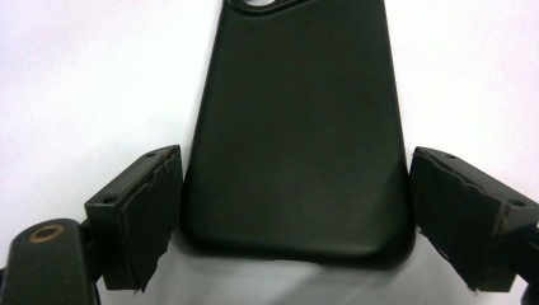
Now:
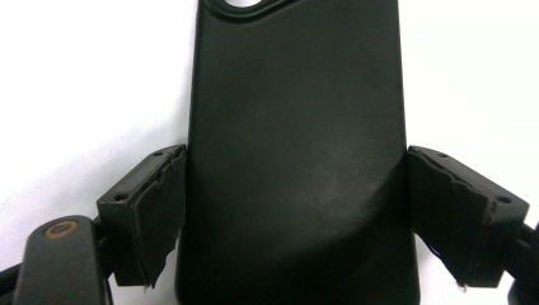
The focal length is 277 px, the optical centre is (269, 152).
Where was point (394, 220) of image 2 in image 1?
moved
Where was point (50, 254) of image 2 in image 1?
on the gripper
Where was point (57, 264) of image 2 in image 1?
on the gripper
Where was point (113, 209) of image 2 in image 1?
on the gripper
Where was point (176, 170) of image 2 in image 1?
on the gripper
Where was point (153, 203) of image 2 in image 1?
on the gripper
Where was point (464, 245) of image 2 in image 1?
on the gripper
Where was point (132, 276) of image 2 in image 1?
on the gripper
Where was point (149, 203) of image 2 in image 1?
on the gripper
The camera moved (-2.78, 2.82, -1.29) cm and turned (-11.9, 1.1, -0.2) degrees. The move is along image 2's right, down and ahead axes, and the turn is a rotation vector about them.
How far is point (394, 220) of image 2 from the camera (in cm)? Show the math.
Same point in image 1: it moved, so can't triangulate
Depth by eye ≈ 8.6 cm
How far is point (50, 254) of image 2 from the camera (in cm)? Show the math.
Same point in image 1: it moves with the camera, so can't triangulate
Depth by eye ≈ 5.2 cm
